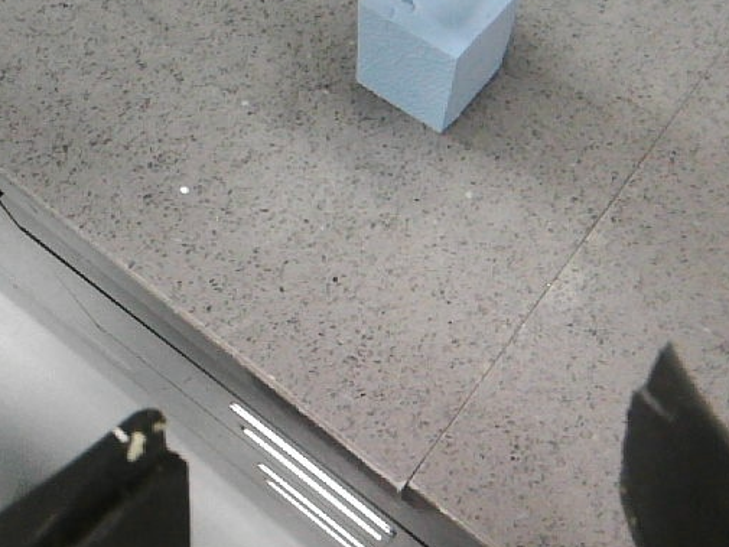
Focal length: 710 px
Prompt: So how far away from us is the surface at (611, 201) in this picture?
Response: 37.6 centimetres

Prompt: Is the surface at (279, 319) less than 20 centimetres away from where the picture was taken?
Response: nope

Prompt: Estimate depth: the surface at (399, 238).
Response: 36.0 centimetres

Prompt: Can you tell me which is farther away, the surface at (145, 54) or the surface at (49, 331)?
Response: the surface at (49, 331)

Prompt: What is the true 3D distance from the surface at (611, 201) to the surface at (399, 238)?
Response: 11.7 centimetres

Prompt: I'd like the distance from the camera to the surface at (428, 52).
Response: 34.6 centimetres

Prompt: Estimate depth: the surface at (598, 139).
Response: 39.3 centimetres

